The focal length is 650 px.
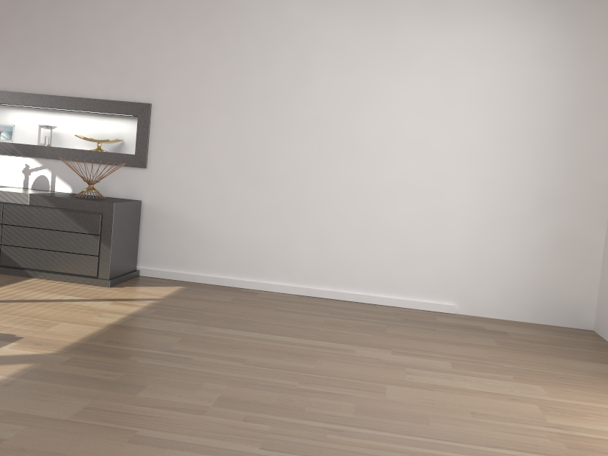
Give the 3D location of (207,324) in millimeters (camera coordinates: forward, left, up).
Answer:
(3883, 576, -573)

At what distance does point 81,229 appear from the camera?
4677 millimetres

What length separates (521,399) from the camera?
305 cm

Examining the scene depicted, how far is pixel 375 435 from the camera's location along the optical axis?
2.47 metres

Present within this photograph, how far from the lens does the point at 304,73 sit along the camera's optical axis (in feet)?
16.2

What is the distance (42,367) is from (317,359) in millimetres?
1321

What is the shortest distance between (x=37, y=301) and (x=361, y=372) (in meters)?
2.12

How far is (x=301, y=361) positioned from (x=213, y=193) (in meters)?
2.13

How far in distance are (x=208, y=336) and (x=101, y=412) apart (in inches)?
47.8

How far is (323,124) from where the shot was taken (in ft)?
16.2

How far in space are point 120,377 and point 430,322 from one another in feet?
7.79

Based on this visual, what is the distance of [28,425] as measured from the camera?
227 centimetres

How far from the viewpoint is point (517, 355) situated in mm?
3851

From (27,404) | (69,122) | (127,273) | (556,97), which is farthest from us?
(69,122)

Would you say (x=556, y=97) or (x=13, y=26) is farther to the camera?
(x=13, y=26)

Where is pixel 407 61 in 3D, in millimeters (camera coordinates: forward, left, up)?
(4812, -769, 1235)

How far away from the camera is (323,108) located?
4.92 meters

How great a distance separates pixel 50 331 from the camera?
342cm

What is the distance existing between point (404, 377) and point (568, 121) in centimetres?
254

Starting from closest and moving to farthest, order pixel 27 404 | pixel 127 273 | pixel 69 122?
pixel 27 404, pixel 127 273, pixel 69 122

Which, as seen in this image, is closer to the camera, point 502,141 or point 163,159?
point 502,141

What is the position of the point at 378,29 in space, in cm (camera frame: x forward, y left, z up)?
(482, -56, 148)
